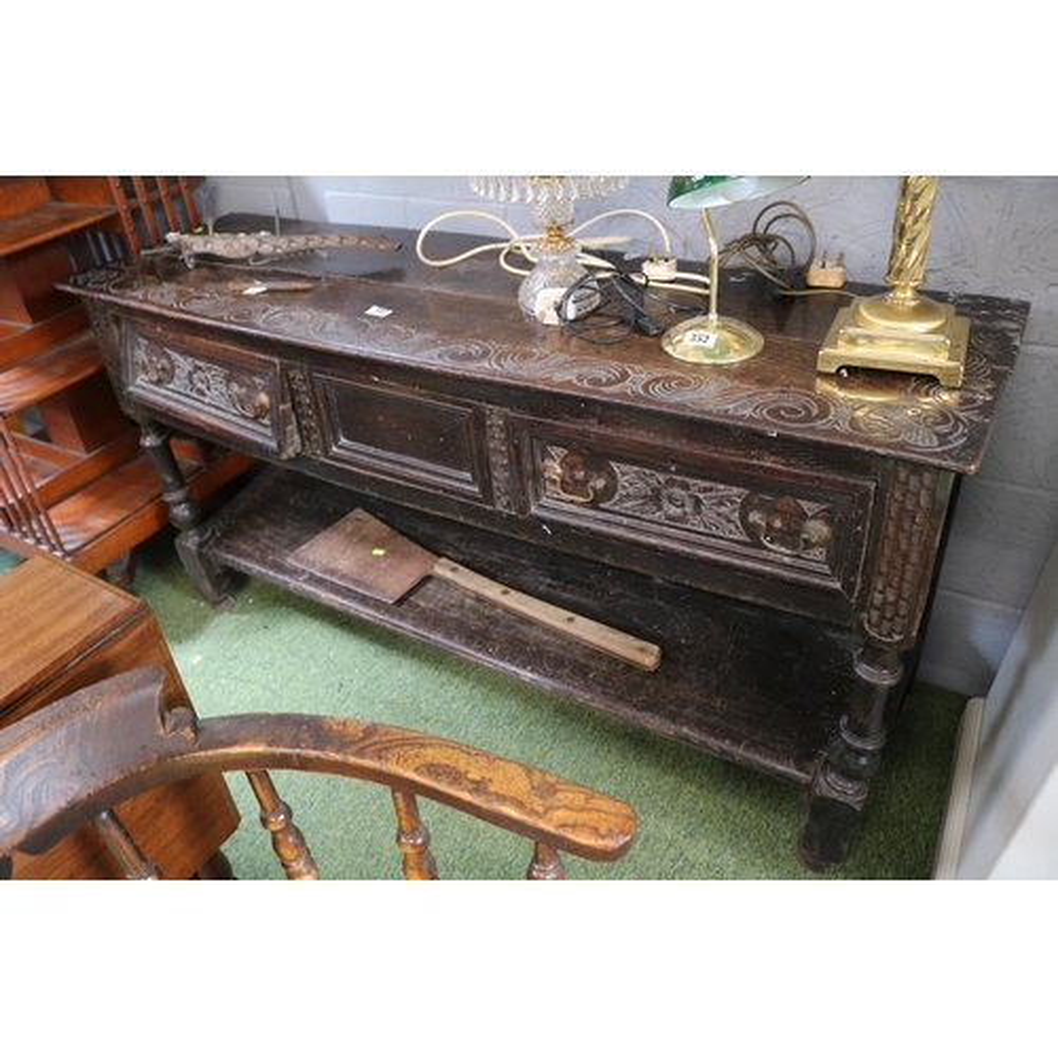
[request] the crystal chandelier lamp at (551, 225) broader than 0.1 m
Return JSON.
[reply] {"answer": true}
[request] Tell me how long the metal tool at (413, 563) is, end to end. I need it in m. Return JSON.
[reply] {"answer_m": 0.72}
